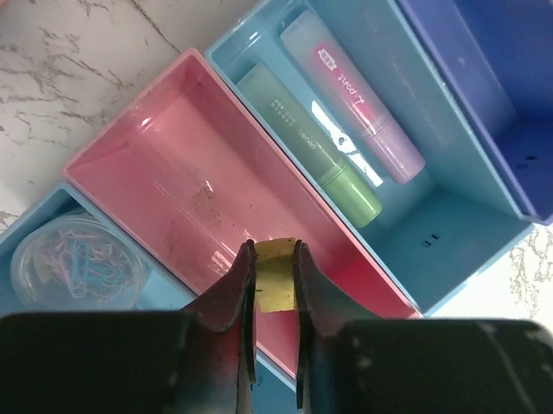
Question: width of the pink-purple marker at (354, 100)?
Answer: Around 2.3 cm, I'd say.

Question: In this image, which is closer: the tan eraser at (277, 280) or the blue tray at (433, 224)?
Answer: The tan eraser is in front.

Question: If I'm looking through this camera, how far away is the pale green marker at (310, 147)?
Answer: Close to 20.1 cm.

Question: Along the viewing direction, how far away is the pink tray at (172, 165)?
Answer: Close to 20.7 cm.

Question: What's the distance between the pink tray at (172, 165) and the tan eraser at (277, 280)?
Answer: About 10.5 cm apart.

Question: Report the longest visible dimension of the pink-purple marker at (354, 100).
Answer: Around 11.6 cm, longest side.

